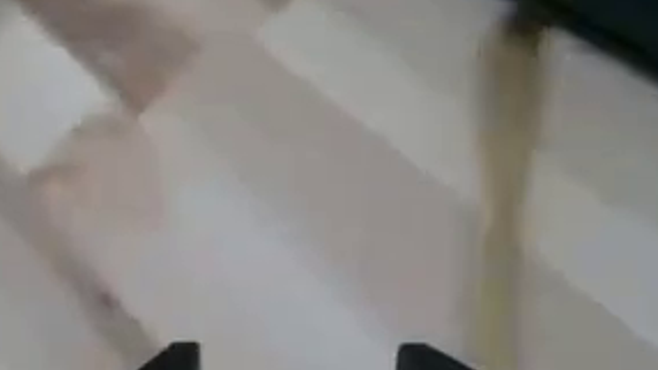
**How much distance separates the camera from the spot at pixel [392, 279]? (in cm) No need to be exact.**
20 centimeters.

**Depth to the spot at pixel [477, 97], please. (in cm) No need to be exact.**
22 centimeters.

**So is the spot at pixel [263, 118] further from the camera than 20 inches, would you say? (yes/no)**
No.

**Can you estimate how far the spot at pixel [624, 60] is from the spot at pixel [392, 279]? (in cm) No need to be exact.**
8 centimeters.

